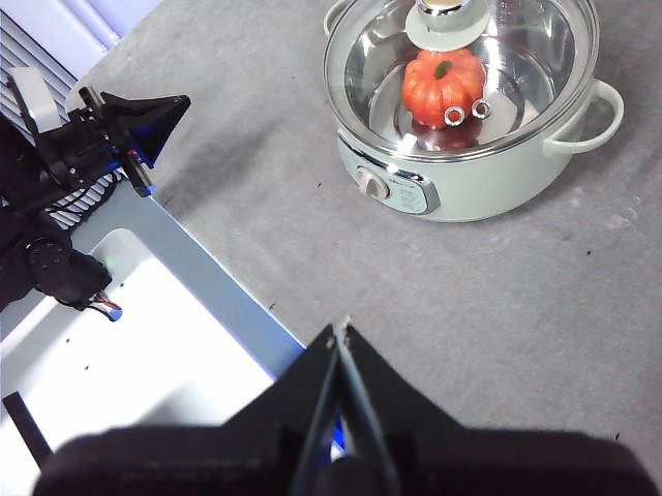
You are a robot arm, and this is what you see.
So how far away from us is the lid seen at <460, 72> in this picture? Reply in plain English.
The camera is separated from the lid seen at <460, 72> by 44.2 cm.
What is the Euclidean distance between the lid seen at <460, 72> and the spot at <109, 149>? Reply in plain English.
The actual distance between the lid seen at <460, 72> and the spot at <109, 149> is close to 34.4 cm.
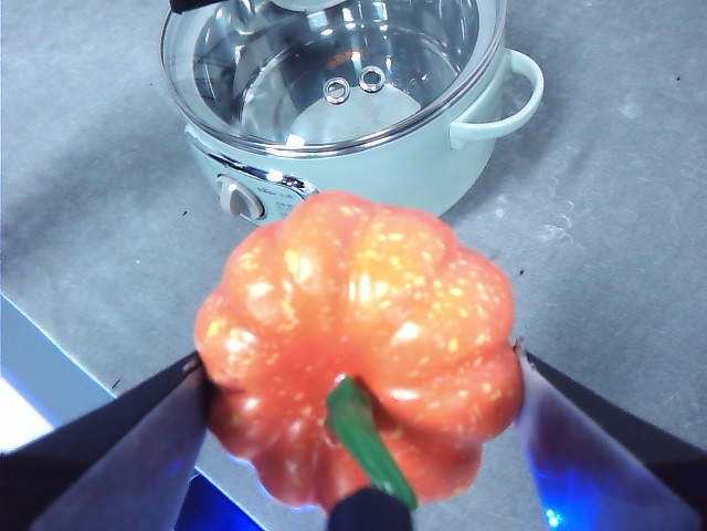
So how far away from us is the orange-red toy pumpkin seen at <359, 371> in this picture? Reply in plain English.
The camera is separated from the orange-red toy pumpkin seen at <359, 371> by 10.1 cm.
What is the Euclidean distance between the green stem seen at <363, 441> and the sage-green electric pot seen at <363, 166>? Reply in plain English.
The actual distance between the green stem seen at <363, 441> and the sage-green electric pot seen at <363, 166> is close to 23.9 cm.
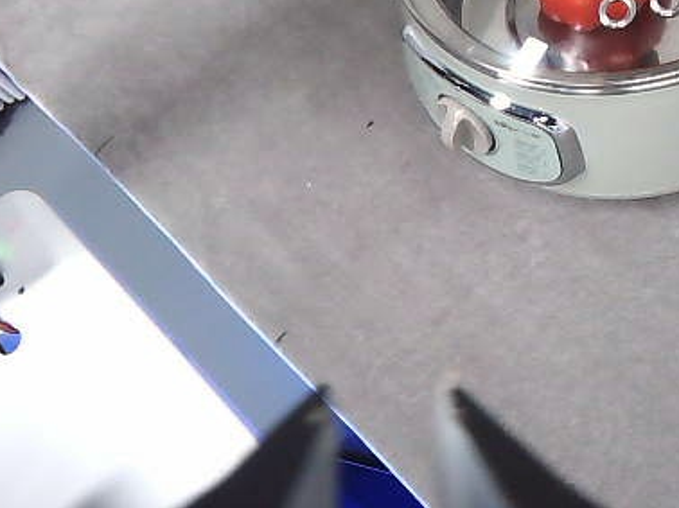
So how far away from us is the spot at <164, 334> in this picture? Reply in plain English.
The camera is separated from the spot at <164, 334> by 55.8 cm.
What is the Euclidean distance between the spot at <164, 334> and the spot at <374, 126>? Reply in plain English.
The actual distance between the spot at <164, 334> and the spot at <374, 126> is close to 20.1 cm.
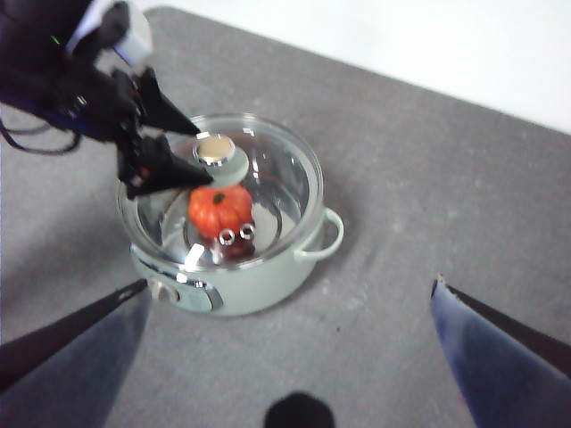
So how far away from us is the pumpkin seen at <219, 206> in this picture? Reply in plain English.
The camera is separated from the pumpkin seen at <219, 206> by 49.3 cm.
What is the Euclidean distance between the spot at <273, 364> and the table seen at <419, 204>? Reply in plain English.
The actual distance between the spot at <273, 364> and the table seen at <419, 204> is close to 32.5 cm.
